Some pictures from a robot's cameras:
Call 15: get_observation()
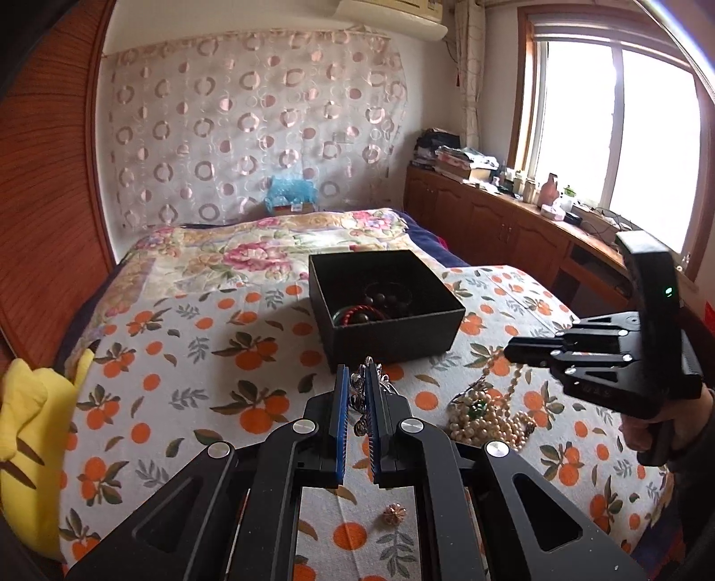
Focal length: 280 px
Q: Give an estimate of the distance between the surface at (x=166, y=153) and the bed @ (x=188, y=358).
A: 1954 millimetres
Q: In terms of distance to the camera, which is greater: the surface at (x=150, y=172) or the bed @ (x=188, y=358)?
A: The surface at (x=150, y=172)
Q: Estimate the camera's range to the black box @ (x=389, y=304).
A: 300 millimetres
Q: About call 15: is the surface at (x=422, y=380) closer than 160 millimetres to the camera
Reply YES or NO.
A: NO
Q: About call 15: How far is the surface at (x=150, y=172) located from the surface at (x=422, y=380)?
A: 2152 millimetres
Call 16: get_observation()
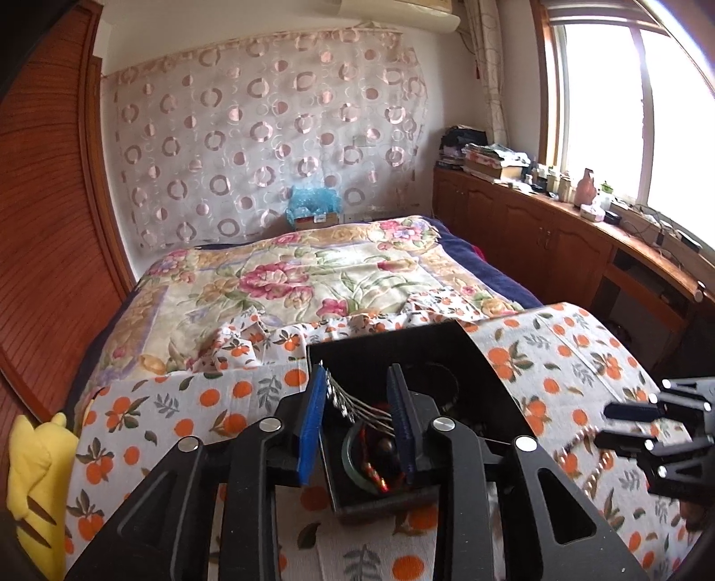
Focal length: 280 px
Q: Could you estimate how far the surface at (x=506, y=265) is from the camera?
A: 1504 millimetres
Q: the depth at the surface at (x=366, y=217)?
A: 2011 millimetres
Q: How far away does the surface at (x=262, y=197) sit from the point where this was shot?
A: 1746 millimetres
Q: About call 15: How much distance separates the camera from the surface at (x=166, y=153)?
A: 1360 millimetres
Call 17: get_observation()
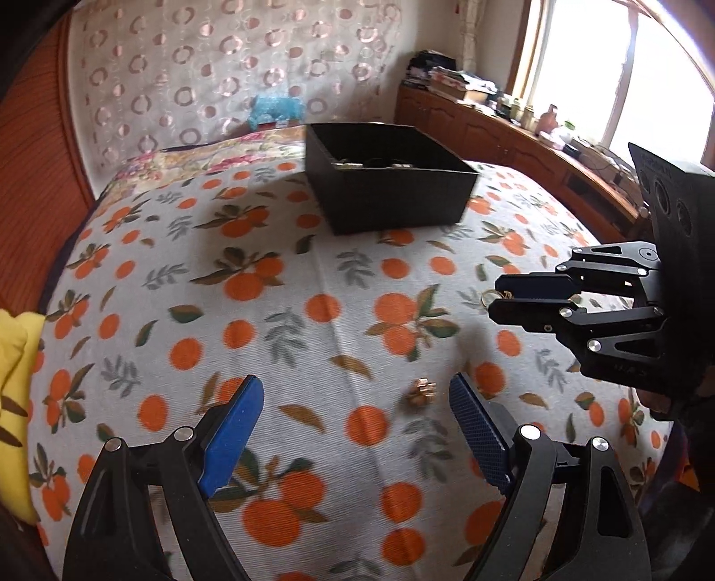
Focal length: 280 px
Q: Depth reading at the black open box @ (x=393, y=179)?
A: 181 millimetres
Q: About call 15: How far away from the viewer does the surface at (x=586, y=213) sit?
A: 1125 millimetres
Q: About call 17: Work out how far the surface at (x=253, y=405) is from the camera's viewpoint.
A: 101 millimetres
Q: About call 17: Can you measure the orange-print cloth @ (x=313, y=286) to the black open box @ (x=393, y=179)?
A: 95 millimetres
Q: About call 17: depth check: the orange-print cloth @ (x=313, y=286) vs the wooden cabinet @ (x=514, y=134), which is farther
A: The wooden cabinet
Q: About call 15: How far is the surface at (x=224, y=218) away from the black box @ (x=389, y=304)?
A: 1948 millimetres
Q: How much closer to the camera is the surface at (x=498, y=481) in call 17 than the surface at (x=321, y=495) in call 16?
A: 98 millimetres
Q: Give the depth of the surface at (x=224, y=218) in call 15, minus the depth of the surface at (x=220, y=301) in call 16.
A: 957 millimetres
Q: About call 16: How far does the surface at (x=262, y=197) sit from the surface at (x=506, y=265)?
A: 1673 millimetres
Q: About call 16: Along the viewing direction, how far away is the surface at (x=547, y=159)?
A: 1327 millimetres
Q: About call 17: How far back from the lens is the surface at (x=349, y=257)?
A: 196 millimetres
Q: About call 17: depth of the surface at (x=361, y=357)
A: 148 millimetres
